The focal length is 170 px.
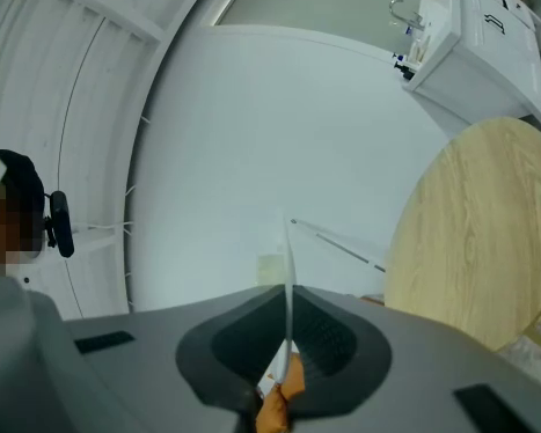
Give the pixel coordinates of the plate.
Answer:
(287, 256)

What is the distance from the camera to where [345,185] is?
864mm

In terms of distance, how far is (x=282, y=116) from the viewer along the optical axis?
893 mm

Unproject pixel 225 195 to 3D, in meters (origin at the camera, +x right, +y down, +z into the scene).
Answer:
(-0.290, -0.134, 1.112)

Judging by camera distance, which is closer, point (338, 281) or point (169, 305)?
point (338, 281)

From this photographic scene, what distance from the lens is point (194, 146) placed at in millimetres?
1122

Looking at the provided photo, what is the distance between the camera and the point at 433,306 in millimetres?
230

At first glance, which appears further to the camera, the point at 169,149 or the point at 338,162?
the point at 169,149

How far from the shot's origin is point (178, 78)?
3.504ft

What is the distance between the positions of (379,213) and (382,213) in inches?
0.78

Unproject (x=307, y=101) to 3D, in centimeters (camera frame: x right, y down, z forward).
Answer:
(18.9, -63.1, 82.7)

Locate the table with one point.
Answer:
(492, 233)

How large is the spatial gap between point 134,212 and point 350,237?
181.8 cm

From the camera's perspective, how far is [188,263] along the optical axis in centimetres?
134.5

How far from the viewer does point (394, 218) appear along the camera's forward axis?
0.811 m

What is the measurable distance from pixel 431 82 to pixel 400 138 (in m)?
0.324

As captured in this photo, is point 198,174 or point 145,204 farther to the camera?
point 145,204

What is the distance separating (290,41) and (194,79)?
28.44 inches

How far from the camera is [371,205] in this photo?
840 millimetres
